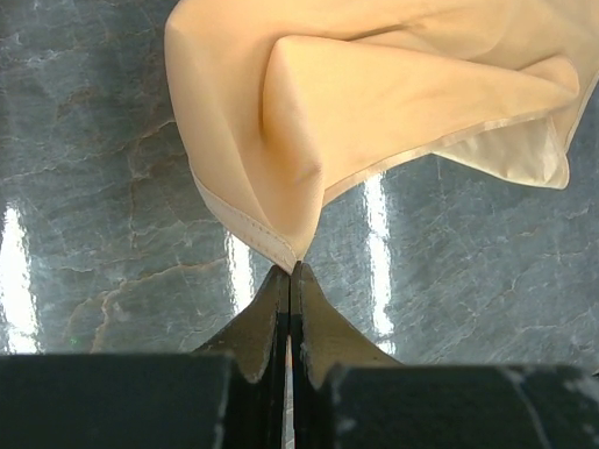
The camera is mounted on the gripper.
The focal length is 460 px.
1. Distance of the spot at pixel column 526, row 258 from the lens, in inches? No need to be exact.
17 in
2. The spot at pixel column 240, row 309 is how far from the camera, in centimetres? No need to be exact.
31 cm
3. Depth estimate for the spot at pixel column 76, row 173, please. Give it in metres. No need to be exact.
0.26 m
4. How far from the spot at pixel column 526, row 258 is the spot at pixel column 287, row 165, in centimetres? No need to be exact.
28 cm
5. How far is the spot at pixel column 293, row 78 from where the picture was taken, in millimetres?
285 mm
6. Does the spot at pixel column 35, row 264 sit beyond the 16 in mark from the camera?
no
